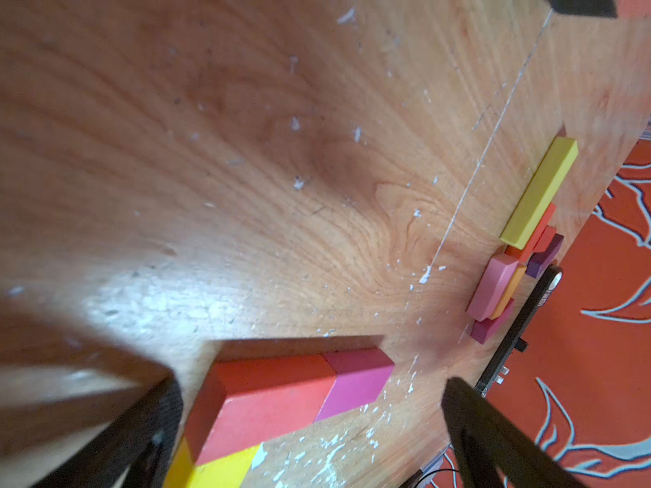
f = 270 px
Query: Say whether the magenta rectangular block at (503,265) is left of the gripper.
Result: No
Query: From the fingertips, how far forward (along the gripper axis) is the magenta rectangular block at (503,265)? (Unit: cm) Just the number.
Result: 14.5
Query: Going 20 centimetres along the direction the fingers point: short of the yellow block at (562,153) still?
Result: No
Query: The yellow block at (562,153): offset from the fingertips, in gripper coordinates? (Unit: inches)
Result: 8.1 right, 1.7 up, 6.4 forward
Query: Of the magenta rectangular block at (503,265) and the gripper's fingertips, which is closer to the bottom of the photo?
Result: The gripper's fingertips
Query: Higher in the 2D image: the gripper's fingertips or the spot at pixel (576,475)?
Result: The gripper's fingertips
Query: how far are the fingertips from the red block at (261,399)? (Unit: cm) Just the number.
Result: 2.0
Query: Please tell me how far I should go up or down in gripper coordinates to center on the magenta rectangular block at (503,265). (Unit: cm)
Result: 4.4 down
